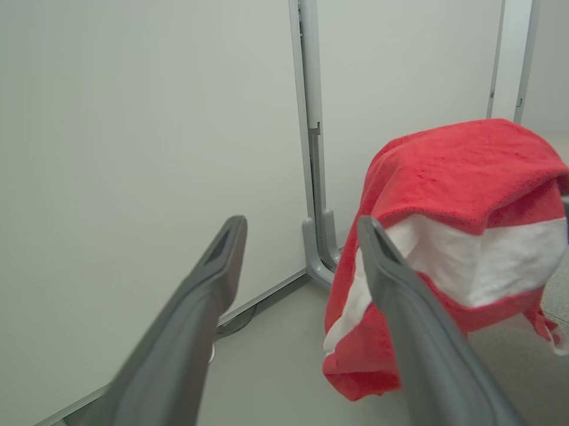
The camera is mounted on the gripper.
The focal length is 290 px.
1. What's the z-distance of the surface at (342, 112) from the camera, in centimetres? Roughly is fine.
80
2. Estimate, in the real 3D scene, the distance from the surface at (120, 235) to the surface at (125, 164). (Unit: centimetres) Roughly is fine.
13
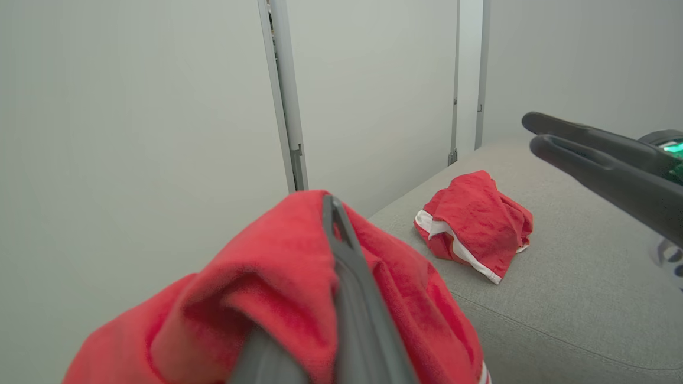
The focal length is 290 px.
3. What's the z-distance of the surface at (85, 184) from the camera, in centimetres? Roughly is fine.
45
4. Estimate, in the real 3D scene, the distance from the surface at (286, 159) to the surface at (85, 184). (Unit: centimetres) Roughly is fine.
43
